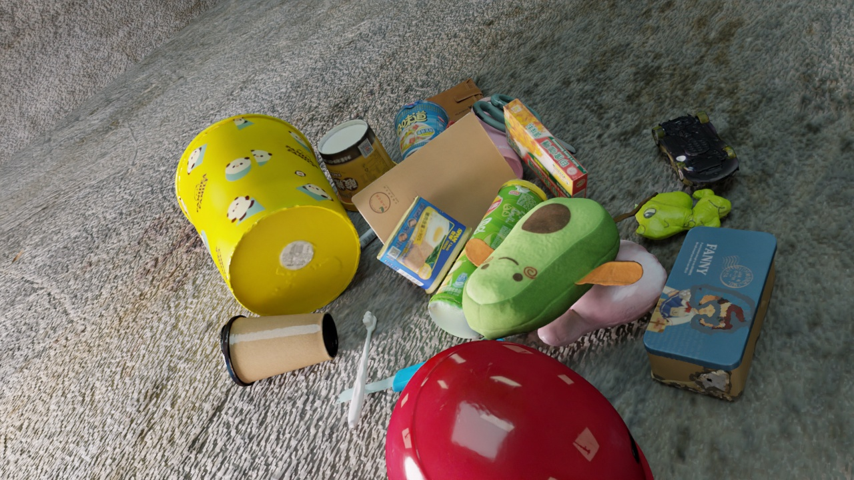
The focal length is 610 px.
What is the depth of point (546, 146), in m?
0.810
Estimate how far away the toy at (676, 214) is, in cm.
72.3
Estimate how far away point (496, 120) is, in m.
0.915
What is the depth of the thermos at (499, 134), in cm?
96.2
